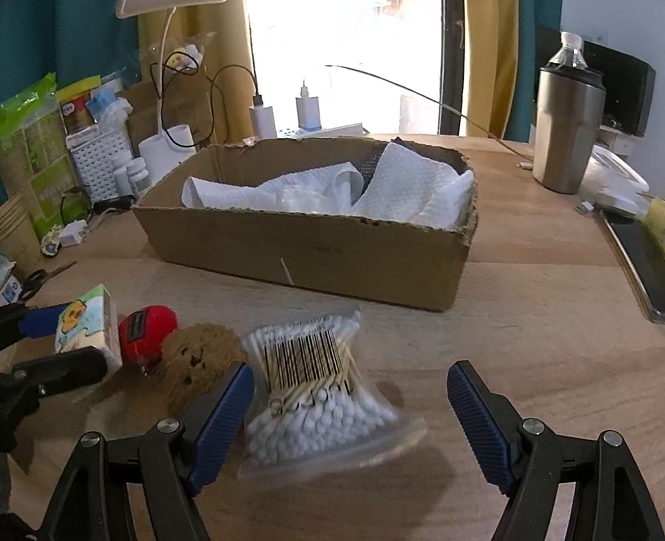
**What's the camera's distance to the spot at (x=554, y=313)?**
About 6.8 in.

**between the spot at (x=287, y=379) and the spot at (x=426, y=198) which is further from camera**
The spot at (x=426, y=198).

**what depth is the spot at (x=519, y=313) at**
About 7.0 in.

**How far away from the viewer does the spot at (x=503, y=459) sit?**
About 2.3 in.

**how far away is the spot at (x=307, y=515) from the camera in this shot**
About 4.2 in.

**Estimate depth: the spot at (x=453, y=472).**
About 4.5 in.

